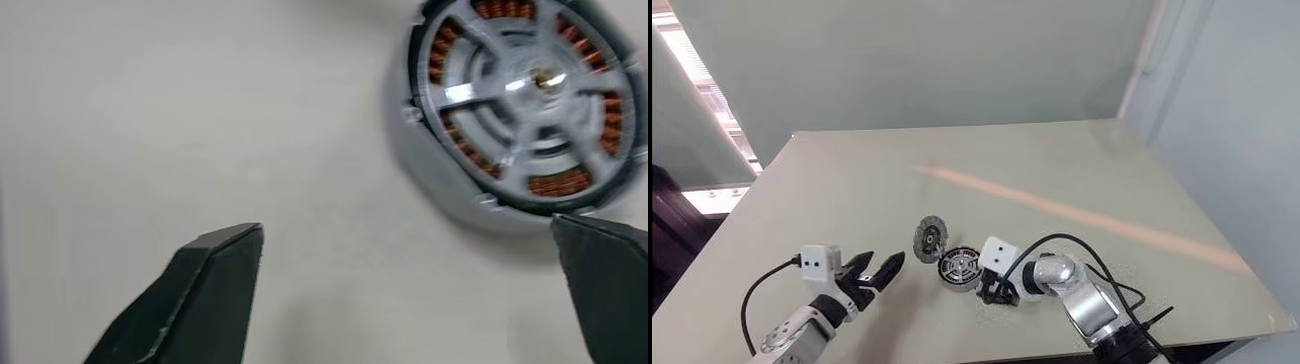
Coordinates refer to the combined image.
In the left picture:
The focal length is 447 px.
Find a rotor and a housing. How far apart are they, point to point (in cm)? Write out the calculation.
Rotor: pixel (521, 94), depth ≈ 15.2 cm
Housing: pixel (434, 179), depth ≈ 14.8 cm
Gap in the image plane ≈ 4.2 cm
Depth gap = 15.2 − 14.8 = 0.4 cm
Total distance = √(gap in the image plane² + depth gap²) = √(4.2² + 0.4²) = 4.2 cm
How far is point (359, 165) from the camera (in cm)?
16.1
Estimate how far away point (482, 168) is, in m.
0.142
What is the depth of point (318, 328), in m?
0.139
